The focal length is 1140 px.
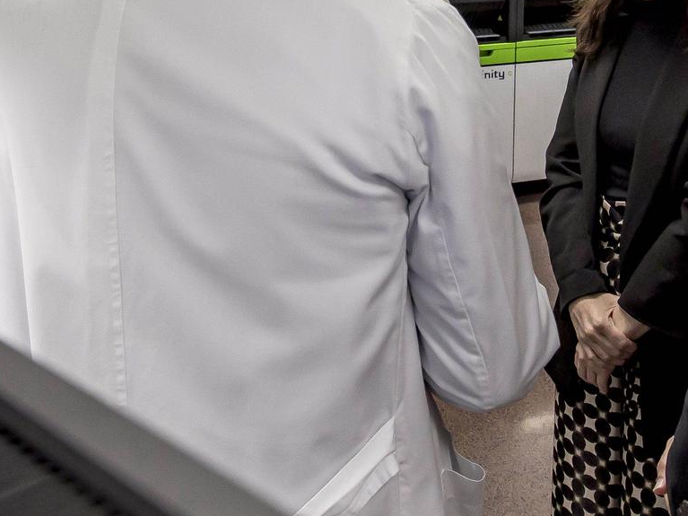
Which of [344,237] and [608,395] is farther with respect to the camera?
[608,395]

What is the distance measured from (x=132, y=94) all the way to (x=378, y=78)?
226 mm

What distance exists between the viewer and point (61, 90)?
1041 mm

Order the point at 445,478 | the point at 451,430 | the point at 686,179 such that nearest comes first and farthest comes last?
the point at 445,478 < the point at 686,179 < the point at 451,430

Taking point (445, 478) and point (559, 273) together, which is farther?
point (559, 273)

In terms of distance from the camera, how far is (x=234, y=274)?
3.50ft

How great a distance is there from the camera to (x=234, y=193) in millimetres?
1045

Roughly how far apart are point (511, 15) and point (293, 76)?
151 inches

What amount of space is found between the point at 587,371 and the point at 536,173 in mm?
3259

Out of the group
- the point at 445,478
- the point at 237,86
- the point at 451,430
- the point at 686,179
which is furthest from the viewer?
the point at 451,430

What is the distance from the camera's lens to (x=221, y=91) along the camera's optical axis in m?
1.02

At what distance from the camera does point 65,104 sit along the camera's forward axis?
104 centimetres

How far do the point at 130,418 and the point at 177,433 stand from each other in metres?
0.86

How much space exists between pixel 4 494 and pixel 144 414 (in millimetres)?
860

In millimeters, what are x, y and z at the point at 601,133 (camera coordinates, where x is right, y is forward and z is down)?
(434, 1972, -213)

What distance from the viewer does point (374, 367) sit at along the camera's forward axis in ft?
3.86

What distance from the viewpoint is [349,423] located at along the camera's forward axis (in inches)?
45.9

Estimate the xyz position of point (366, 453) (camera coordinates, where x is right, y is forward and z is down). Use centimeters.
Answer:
(2, 119, 20)

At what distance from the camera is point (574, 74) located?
6.97 feet

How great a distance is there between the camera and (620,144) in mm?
1943

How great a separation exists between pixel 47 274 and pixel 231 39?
0.93ft

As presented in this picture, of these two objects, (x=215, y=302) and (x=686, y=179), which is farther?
(x=686, y=179)

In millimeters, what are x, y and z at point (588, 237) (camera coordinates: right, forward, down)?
(416, 1996, -37)
